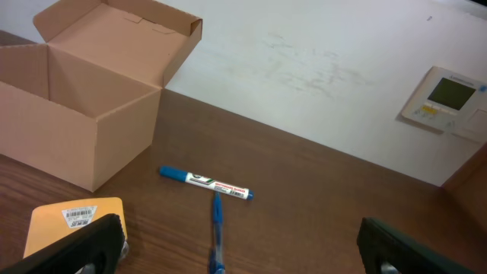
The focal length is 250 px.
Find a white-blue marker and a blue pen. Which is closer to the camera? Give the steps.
White-blue marker: pixel (205, 183), depth ≈ 35.4 cm
Blue pen: pixel (217, 236), depth ≈ 29.1 cm
Comparison: 29.1 < 35.4
Answer: blue pen
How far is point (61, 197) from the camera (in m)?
0.275
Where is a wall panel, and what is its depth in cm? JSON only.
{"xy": [446, 103], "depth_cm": 55.9}
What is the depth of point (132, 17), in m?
0.431
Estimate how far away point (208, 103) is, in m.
0.630
